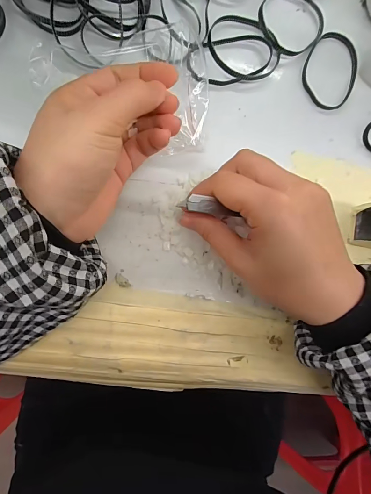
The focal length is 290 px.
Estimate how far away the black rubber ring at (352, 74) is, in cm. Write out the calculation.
Edge pixels: (329, 31), (329, 111)
Physical size ≈ 7.0 cm
Apparent size = 111 - 31 = 80 px
Depth = focal length * physical size / apparent size = 290 * 7.0 / 80 = 25.4 cm
